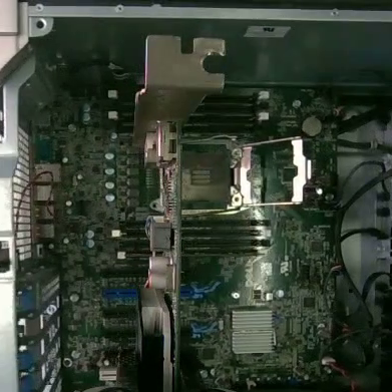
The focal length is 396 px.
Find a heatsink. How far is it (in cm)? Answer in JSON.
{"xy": [253, 331], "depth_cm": 40.4}
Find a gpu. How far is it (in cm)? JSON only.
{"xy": [160, 331], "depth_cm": 14.0}
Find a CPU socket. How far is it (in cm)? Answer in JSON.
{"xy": [206, 175], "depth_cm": 39.9}
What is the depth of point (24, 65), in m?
0.259
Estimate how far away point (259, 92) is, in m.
0.390
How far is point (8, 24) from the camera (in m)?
0.242
